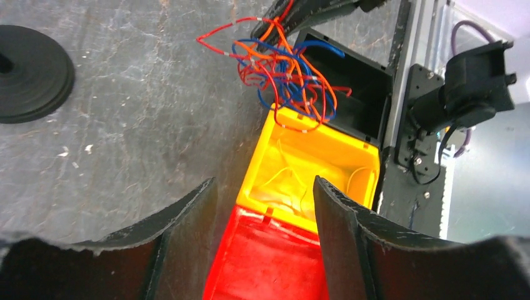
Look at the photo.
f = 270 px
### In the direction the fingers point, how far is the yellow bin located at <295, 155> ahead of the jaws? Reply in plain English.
Measured along the approach axis, the fingertips are short of the yellow bin located at <295, 155> by 6.1 inches.

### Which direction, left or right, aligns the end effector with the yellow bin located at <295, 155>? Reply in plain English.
With respect to the fingers, the yellow bin located at <295, 155> is located on the right.

